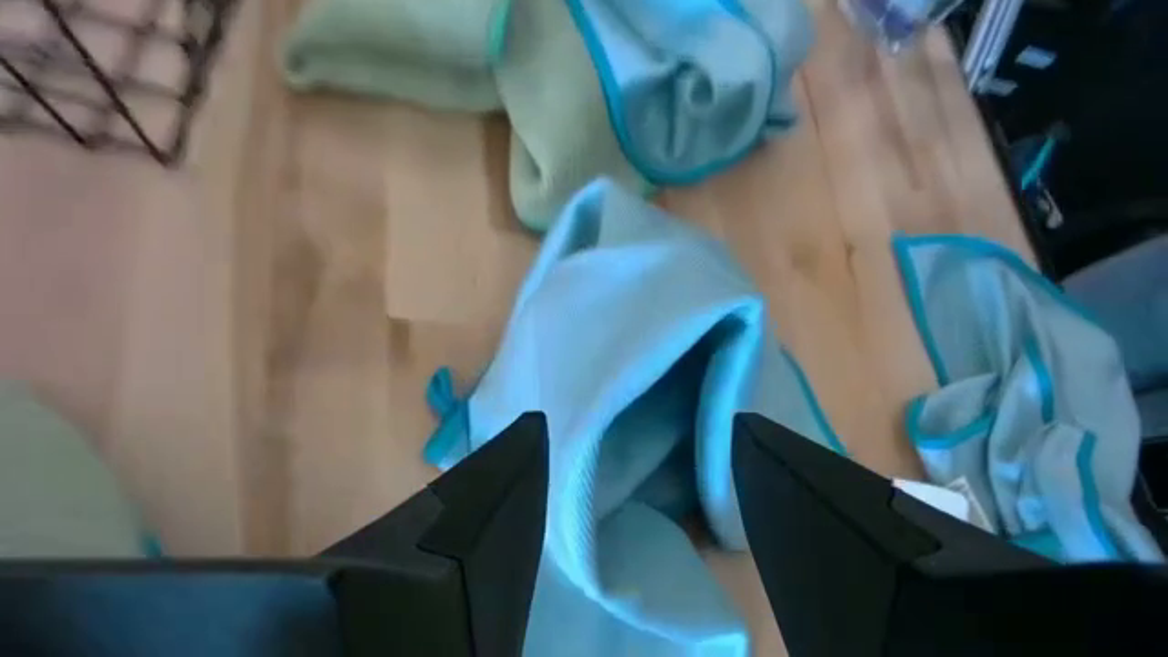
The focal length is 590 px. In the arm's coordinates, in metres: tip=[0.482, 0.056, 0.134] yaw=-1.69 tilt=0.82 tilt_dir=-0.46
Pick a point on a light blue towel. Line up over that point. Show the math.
Light blue towel: pixel (621, 395)
Going straight down, the gripper lands at: (494, 518)
Error right in the image ~ 0.016 m
Error up in the image ~ 0.024 m
Image right, in the arm's axes = (cos(yaw), sin(yaw)) = (cos(-1.69), sin(-1.69)) = (-0.119, -0.993)
Image up, in the arm's axes = (-sin(yaw), cos(yaw)) = (0.993, -0.119)
Move = error right * image right + error up * image up = 0.016 * (-0.119, -0.993) + 0.024 * (0.993, -0.119) = (0.022, -0.019) m
Target = tip + move = (0.482, 0.056) + (0.022, -0.019) = (0.504, 0.037) m
Length of the move = sqrt(0.022**2 + (-0.019)**2) = 0.029 m
Lined up to begin with (within 0.02 m)? 0.029 >= 0.02, so no
